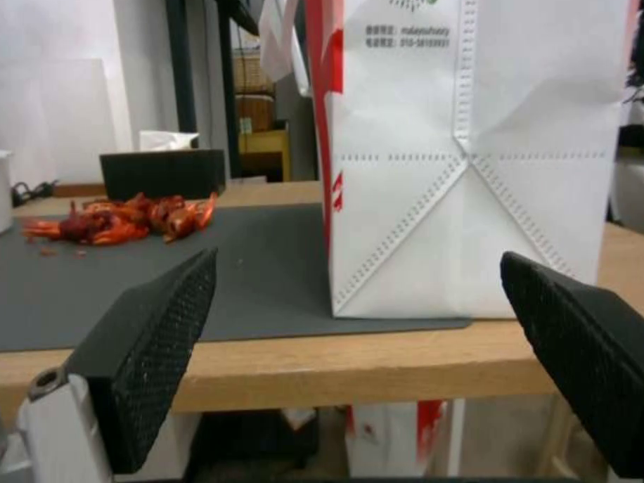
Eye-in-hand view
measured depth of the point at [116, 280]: 14.5 inches.
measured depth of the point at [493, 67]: 9.1 inches.
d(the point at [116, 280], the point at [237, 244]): 5.6 inches.
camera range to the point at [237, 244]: 17.9 inches.
